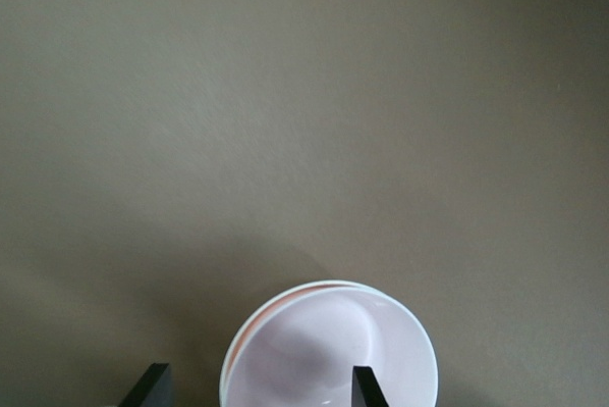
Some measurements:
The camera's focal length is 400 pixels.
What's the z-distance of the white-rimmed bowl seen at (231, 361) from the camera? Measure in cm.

About 21.8 centimetres

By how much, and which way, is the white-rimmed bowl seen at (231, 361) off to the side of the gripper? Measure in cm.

2.0 centimetres left

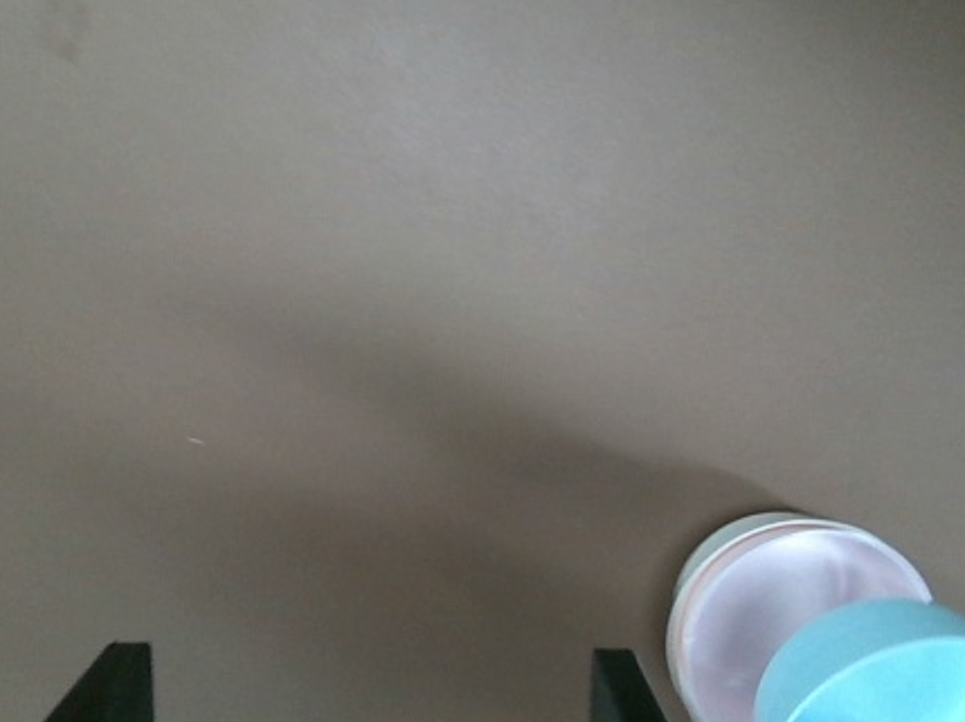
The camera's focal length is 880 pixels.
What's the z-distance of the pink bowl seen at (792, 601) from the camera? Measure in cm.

About 42.2 centimetres

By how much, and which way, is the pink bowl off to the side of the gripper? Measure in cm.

18.8 centimetres right

